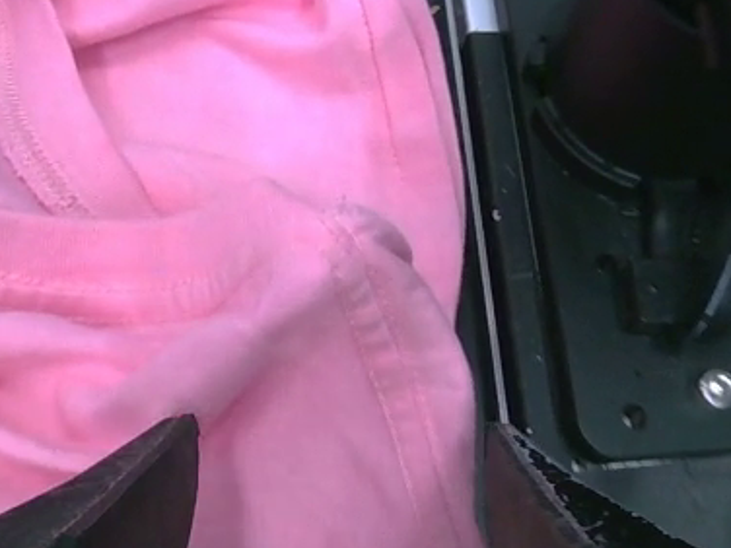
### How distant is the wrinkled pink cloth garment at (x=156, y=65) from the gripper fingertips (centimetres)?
12.9

